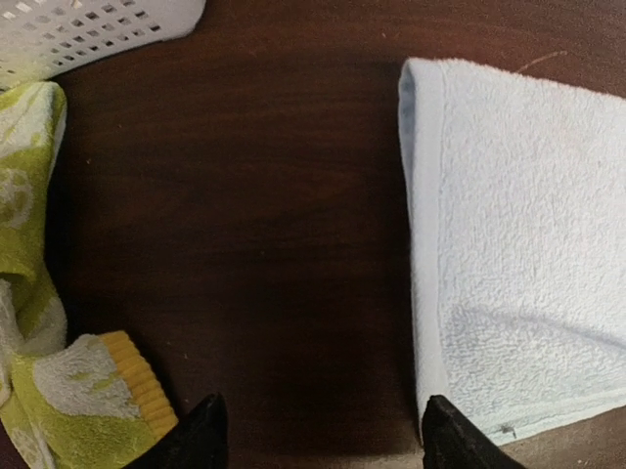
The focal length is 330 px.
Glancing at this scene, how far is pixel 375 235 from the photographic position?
0.129m

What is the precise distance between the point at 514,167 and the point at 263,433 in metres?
0.154

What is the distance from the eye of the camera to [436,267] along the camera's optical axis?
4.49 inches

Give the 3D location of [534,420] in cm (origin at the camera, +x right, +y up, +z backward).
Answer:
(9.3, -7.8, -11.0)

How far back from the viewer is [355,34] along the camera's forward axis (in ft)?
0.473

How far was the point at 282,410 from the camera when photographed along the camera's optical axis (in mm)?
121

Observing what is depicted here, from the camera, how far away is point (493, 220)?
11.9cm

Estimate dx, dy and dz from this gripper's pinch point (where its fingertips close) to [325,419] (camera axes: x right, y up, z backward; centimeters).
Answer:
(0.0, -1.8, -2.7)

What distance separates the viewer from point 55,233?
13.9 centimetres

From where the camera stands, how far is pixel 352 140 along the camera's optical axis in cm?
13.5

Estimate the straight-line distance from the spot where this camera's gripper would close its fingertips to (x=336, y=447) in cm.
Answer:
3.9

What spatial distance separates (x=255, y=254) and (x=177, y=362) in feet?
0.193

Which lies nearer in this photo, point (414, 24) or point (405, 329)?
point (405, 329)

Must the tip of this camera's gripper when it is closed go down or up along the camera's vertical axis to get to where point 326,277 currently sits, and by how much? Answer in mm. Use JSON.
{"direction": "up", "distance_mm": 40}

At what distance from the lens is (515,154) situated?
0.122 meters

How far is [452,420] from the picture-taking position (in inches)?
2.88

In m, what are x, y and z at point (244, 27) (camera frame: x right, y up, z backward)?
(-0.042, 0.117, -0.149)

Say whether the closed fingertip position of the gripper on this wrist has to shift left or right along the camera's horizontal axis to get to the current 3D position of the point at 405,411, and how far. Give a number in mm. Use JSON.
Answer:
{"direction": "right", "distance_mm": 32}

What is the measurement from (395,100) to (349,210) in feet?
0.186

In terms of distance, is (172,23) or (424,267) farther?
(172,23)

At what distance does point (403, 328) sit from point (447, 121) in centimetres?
8.2

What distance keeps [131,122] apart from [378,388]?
17.3 centimetres

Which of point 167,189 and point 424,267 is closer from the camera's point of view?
point 424,267

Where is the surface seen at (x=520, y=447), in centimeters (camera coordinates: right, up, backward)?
(9.0, -9.2, -11.0)

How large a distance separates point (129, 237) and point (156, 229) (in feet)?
0.052
